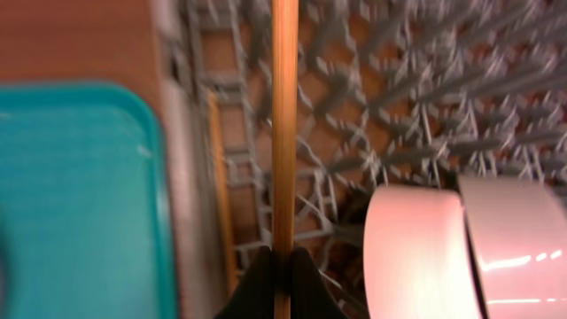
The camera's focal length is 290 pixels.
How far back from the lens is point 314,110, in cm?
Approximately 25.4 cm.
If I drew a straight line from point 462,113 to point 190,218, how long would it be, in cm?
26.2 cm or so.
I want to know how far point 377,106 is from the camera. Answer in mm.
That's 261 mm.
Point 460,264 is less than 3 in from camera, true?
no
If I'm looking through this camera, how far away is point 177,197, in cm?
Its depth is about 14.6 cm.
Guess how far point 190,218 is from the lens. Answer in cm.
Roughly 14.5 cm.
